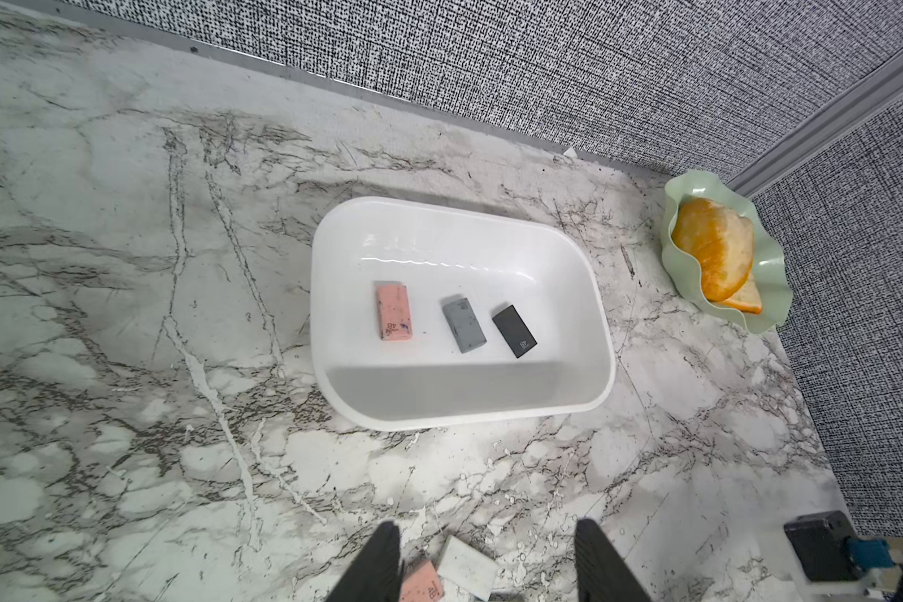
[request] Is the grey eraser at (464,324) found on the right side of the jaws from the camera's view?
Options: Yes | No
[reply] No
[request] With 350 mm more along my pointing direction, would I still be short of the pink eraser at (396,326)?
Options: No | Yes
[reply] No
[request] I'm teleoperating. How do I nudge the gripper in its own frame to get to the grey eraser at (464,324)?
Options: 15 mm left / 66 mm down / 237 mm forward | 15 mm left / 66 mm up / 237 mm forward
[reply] 15 mm left / 66 mm down / 237 mm forward
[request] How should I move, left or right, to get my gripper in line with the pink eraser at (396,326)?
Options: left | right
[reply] left
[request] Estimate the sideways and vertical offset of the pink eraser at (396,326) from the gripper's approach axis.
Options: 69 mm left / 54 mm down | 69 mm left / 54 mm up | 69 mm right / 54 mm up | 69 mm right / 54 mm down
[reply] 69 mm left / 54 mm down
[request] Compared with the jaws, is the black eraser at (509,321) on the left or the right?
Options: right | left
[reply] right
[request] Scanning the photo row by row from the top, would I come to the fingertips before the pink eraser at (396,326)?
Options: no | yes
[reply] no
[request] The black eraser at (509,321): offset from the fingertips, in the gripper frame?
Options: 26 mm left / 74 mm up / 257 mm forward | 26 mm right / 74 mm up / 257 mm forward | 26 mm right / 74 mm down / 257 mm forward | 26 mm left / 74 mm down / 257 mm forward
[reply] 26 mm right / 74 mm down / 257 mm forward
